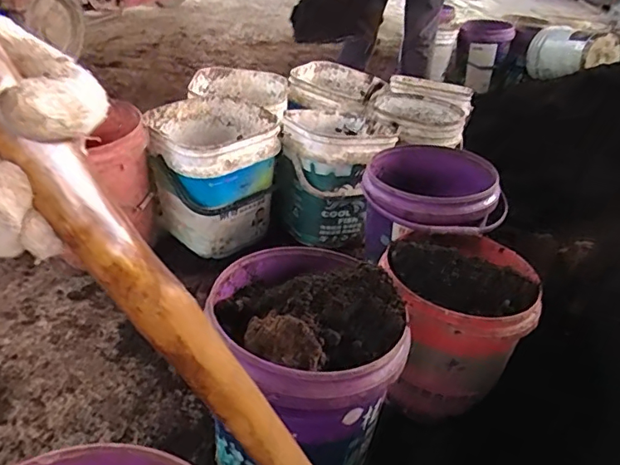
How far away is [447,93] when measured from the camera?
1762mm

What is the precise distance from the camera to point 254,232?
1.484 metres

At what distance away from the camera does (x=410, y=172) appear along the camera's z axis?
1.366 metres

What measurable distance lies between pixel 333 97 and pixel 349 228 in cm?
45.5

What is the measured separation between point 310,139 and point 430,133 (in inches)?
14.83

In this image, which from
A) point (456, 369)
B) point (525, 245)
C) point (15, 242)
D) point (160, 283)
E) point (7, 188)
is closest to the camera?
point (7, 188)

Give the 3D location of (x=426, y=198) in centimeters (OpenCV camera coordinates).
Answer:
(25.2, -7.3, 114.7)

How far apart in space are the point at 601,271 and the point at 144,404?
3.673 ft

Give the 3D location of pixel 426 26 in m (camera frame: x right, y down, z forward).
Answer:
(0.475, -0.842, 2.161)

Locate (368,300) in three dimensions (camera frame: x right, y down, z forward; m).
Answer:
(0.088, 0.102, 0.790)

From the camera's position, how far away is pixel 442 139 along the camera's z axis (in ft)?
5.137

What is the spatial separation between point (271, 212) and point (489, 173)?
24.53 inches

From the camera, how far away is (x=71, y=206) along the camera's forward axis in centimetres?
26.0

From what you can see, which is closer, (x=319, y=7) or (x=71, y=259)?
(x=319, y=7)

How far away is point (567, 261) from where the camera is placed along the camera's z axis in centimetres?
120.7

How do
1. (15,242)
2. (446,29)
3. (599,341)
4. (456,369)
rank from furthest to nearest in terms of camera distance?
(446,29) → (599,341) → (456,369) → (15,242)

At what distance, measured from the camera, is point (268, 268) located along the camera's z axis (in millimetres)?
914

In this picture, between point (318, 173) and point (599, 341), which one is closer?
point (599, 341)

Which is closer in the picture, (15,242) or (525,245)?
(15,242)

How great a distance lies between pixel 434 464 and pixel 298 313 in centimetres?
41.6

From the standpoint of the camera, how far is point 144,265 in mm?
287

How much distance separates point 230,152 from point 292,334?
67.2cm

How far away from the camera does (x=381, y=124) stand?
4.970 feet
